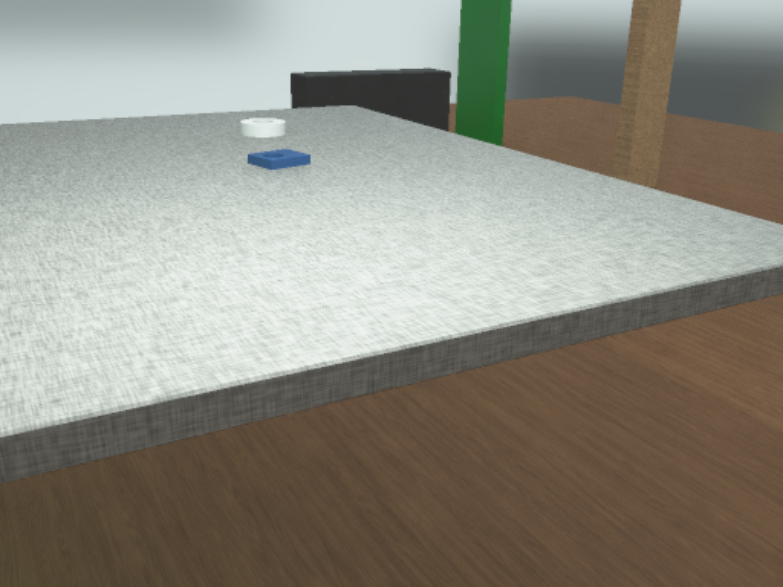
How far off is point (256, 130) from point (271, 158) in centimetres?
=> 22.9 centimeters.
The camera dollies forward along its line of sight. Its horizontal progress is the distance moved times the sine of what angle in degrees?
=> 69 deg.
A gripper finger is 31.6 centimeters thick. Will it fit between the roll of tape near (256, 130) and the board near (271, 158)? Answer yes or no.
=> No.
